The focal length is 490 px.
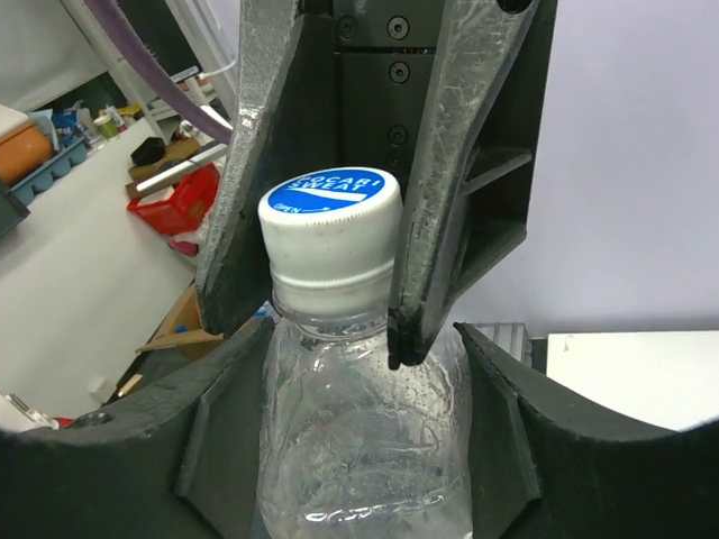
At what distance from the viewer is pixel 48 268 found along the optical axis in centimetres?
221.1

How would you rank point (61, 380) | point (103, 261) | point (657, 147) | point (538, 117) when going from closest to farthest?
1. point (538, 117)
2. point (657, 147)
3. point (61, 380)
4. point (103, 261)

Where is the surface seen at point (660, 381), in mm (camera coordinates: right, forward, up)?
(416, 657, -155)

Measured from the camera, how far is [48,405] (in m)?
2.160

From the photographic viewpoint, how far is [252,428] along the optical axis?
0.117 meters

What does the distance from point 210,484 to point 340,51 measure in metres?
0.118

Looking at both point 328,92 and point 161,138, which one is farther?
point 161,138

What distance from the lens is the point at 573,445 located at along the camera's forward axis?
0.196ft

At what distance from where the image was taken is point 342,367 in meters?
0.103

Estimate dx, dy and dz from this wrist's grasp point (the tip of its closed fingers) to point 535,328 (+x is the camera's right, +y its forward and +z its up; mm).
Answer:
(296, 666, -82)

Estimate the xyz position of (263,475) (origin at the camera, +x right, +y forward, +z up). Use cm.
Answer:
(-2.2, 11.2, -4.7)

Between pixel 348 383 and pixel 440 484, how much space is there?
1.16 inches

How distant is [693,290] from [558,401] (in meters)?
0.723

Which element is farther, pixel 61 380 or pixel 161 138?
pixel 161 138

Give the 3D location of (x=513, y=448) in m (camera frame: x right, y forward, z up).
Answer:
(0.027, 0.084, -0.031)

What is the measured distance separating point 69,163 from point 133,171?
0.303 meters

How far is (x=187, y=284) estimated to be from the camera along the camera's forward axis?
2901 mm

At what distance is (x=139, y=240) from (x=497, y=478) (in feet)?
9.247

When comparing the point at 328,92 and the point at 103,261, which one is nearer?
the point at 328,92

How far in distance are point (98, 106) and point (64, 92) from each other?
192 mm

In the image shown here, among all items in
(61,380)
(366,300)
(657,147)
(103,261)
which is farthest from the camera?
(103,261)

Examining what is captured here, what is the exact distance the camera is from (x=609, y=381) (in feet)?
2.250

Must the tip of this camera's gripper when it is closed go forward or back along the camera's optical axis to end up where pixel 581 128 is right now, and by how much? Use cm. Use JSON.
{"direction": "forward", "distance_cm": 41.4}

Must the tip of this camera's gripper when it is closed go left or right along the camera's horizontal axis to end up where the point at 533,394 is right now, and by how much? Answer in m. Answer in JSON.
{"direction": "right", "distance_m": 0.030}

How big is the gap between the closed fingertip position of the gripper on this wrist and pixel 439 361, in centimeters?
4.5

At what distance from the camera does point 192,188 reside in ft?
8.589

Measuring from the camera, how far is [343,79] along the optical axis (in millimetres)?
145
